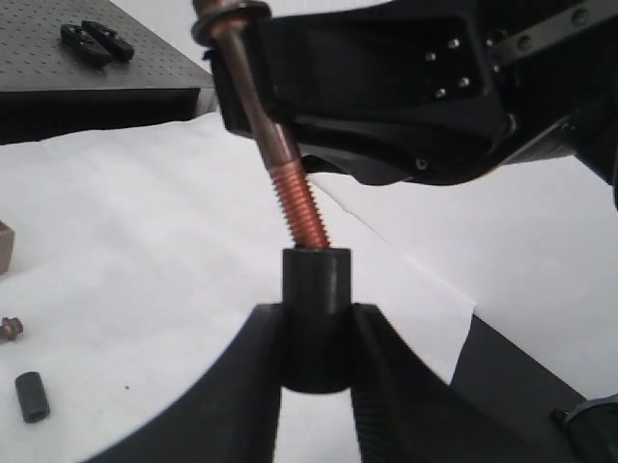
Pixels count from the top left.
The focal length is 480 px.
- Depth of the point at x=593, y=423 from the viewer in centimetres?
- About 64.1cm from the camera.
- How far off is the point at x=568, y=442 from whoever took this picture in centimetres?
- It's about 64.1cm away.
- Between the point at x=483, y=17 and the point at x=424, y=341, which is at greater depth?
- The point at x=424, y=341, it's more distant.
- What's nearer the camera in this picture, the point at x=163, y=259 or the point at x=187, y=410?
- The point at x=187, y=410 is closer.
- Less than 100cm between the lens and the point at x=219, y=202? (yes/no)
- Yes.
- I'd like to know the distance between the point at x=593, y=423 and the point at x=483, y=17. I need it in centimetres.
- They're about 68.7cm apart.
- From the point at x=568, y=442, how far is the point at x=219, y=202 in centimetres?
- Close to 58.4cm.
